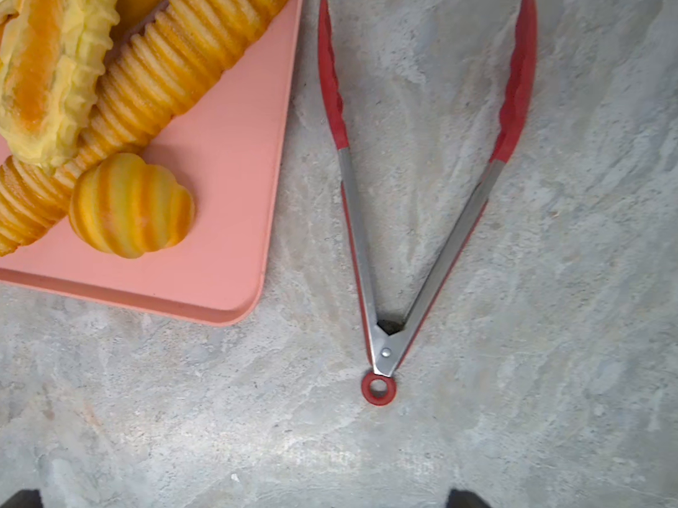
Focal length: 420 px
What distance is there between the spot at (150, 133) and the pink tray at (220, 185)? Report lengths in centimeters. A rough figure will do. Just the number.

6

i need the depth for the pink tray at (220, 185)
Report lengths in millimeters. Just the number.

303

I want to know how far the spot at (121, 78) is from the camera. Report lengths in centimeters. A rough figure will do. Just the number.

27

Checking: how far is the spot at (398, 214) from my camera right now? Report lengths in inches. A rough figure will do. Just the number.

12

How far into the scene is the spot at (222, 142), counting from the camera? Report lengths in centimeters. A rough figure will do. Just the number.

30

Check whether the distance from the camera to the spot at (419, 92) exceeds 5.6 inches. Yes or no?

yes

